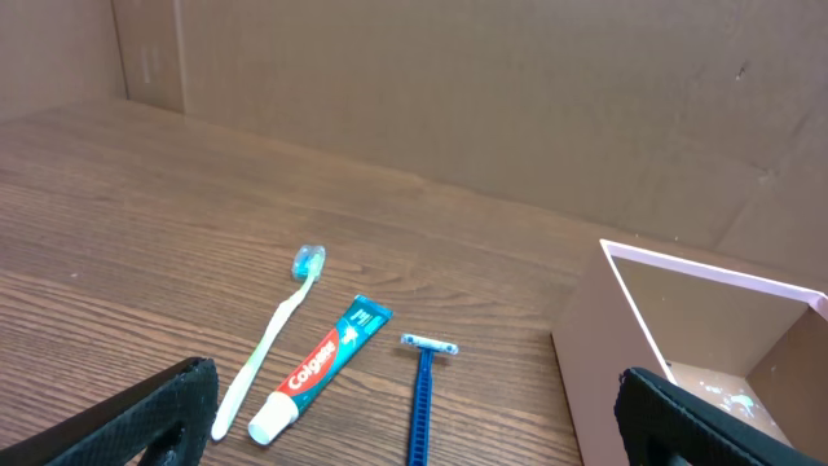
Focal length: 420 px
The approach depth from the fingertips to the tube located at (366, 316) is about 20cm.
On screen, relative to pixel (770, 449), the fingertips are higher.
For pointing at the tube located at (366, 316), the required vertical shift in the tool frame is down.
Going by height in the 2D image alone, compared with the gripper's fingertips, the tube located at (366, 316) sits higher.
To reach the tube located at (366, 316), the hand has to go left.
